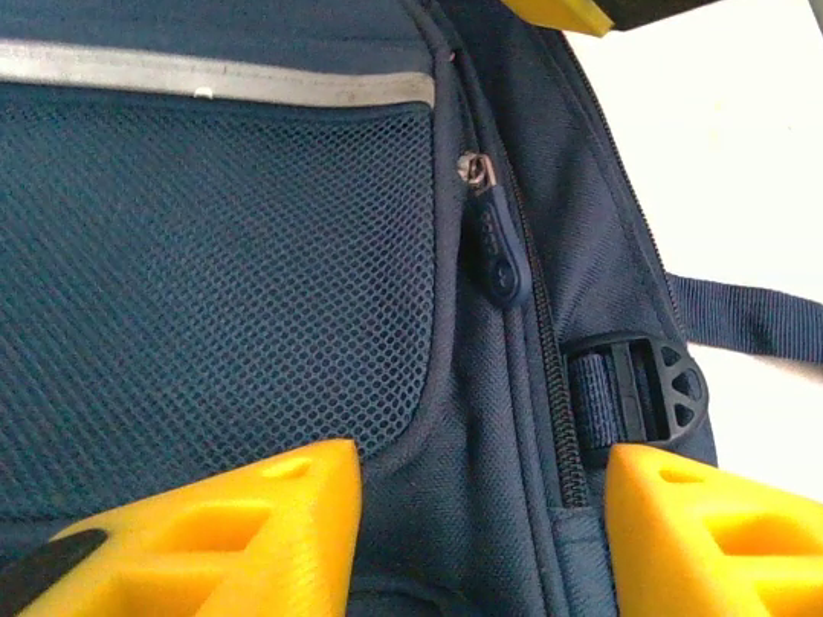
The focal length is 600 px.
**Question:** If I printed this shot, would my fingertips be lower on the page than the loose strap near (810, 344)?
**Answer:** Yes

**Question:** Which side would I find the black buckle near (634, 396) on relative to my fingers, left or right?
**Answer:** Right

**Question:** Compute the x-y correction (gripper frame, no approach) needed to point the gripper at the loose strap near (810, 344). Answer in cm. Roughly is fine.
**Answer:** 11 centimetres right / 5 centimetres down

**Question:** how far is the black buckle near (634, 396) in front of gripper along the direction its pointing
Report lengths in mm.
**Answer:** 52 millimetres

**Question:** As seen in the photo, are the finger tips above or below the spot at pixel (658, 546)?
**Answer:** Above

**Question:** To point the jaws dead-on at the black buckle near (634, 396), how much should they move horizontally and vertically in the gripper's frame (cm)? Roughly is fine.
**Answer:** 4 centimetres right / 3 centimetres down

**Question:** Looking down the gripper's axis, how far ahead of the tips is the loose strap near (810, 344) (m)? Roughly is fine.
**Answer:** 0.10 metres

